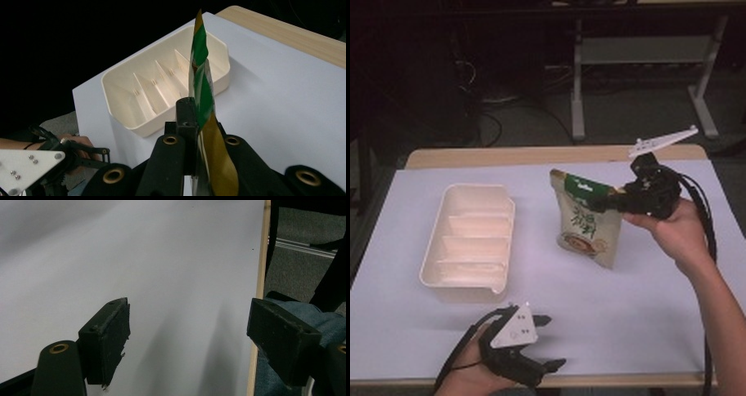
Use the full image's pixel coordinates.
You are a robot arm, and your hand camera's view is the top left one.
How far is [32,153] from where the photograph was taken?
0.21 metres

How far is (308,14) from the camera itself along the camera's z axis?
114.8cm

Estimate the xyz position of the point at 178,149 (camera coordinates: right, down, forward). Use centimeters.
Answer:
(0.2, 1.9, 6.7)

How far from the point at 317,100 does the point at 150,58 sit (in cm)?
32.1

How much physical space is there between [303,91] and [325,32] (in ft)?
3.91

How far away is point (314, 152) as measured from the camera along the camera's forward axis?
0.25m

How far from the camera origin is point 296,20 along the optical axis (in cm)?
121.5

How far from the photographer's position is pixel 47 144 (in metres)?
0.25

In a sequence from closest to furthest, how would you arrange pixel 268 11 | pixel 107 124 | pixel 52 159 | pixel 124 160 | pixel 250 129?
pixel 52 159, pixel 250 129, pixel 124 160, pixel 107 124, pixel 268 11

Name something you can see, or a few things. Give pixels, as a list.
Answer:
- pouch [201,94]

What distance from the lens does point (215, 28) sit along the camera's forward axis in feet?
1.70

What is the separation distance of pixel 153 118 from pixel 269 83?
0.764 ft

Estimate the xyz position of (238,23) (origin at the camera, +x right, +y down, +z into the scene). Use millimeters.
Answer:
(200, -223, 535)

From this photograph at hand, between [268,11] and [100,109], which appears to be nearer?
[100,109]

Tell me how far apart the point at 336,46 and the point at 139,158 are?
0.45 m

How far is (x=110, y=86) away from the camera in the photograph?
14.87 inches

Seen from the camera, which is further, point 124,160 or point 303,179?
point 124,160

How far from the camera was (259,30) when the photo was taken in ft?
1.59
